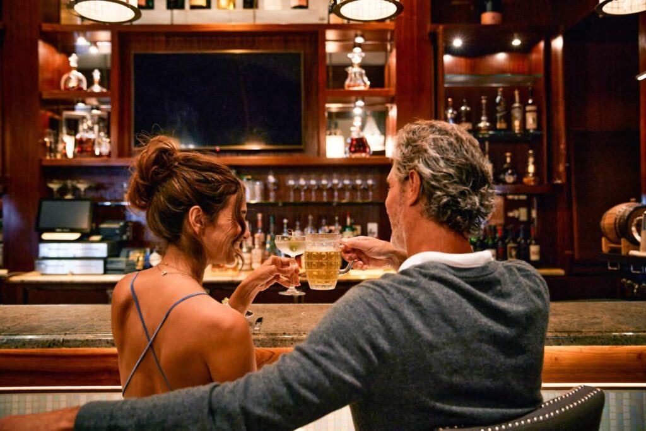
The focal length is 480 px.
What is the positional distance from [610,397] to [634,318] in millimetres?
291

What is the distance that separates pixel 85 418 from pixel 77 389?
1.00 metres

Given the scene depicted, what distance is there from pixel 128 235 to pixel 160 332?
142 inches

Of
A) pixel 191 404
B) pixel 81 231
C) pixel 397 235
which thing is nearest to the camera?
pixel 191 404

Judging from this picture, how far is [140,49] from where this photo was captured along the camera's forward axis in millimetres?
4551

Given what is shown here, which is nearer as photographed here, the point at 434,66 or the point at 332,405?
the point at 332,405

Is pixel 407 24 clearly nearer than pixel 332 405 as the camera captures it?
No

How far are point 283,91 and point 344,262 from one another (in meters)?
1.78

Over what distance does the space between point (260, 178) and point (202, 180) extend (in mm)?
3470

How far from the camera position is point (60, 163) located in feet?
14.0

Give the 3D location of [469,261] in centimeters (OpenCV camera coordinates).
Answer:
(28, 9, 92)

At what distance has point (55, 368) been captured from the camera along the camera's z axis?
5.13ft

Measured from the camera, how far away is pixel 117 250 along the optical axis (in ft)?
14.0

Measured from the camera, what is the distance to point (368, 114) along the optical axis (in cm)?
471

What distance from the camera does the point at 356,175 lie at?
4.59 metres

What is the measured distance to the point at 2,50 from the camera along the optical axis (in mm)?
4348

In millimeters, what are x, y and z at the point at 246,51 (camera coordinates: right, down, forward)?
(-708, -1527, 4492)

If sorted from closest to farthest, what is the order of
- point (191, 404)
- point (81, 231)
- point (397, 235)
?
point (191, 404) → point (397, 235) → point (81, 231)

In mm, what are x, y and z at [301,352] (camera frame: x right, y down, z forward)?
(-33, 215, 759)

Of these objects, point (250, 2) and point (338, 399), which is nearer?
point (338, 399)

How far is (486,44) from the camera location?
14.0ft

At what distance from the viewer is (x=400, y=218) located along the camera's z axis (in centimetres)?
107

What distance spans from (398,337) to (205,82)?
4156 mm
